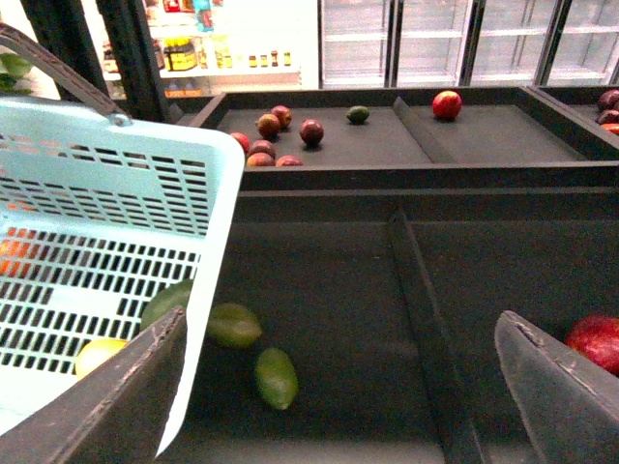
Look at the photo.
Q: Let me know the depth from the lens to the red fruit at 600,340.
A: 521 millimeters
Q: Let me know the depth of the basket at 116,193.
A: 458 millimeters
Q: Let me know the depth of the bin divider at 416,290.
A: 625 millimeters
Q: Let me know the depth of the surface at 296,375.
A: 532 millimeters
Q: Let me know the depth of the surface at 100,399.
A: 67 millimeters
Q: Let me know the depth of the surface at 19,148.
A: 402 millimeters
